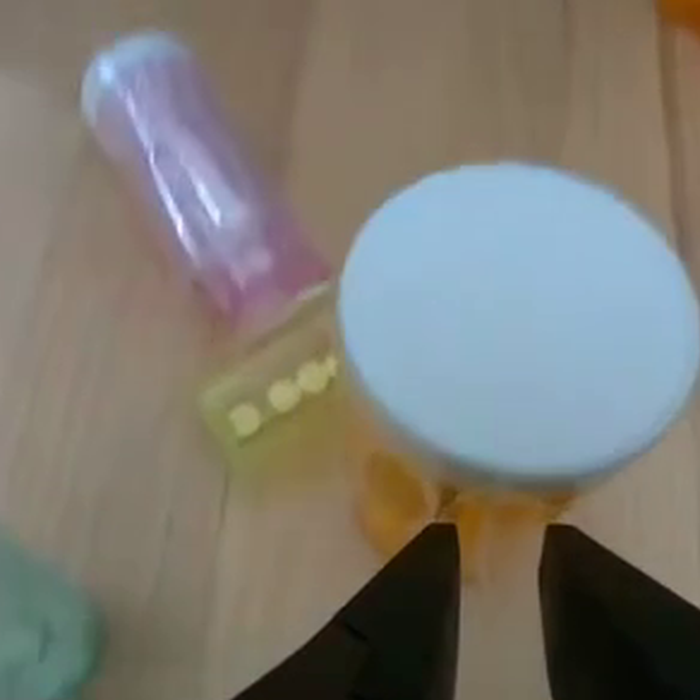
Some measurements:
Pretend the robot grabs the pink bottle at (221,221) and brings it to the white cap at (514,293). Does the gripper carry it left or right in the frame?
right

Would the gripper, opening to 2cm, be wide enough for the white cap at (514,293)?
no

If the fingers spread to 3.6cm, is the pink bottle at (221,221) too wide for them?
no

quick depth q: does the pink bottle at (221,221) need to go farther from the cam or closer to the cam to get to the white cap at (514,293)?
closer

